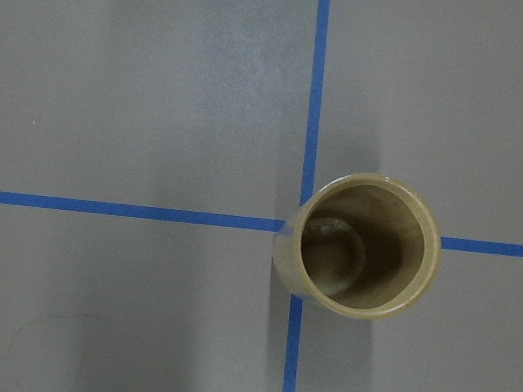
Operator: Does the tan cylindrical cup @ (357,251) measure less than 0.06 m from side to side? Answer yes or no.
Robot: No
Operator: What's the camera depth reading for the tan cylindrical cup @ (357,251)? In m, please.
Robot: 0.377 m
